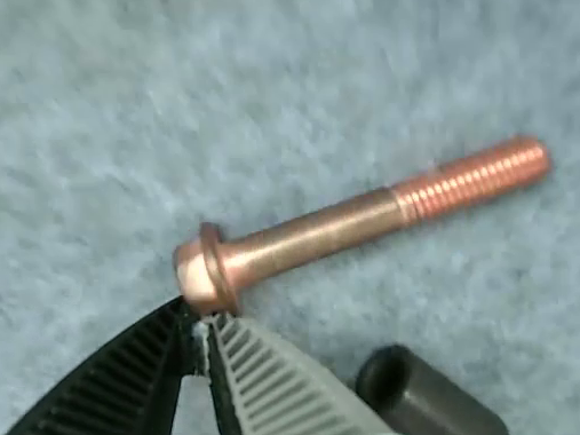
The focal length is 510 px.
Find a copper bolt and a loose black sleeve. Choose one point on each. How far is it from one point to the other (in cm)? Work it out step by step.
Copper bolt: at (341, 226), depth ≈ 10.4 cm
Loose black sleeve: at (432, 409), depth ≈ 11.7 cm
Offset across the image ≈ 4.7 cm
Depth offset = 11.7 - 10.4 = 1.3 cm
Distance = √(offset across the image² + depth offset²) = √(4.7² + 1.3²) = 4.9 cm
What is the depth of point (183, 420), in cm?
13.7
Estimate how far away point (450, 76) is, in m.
0.098
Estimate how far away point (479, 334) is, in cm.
12.4
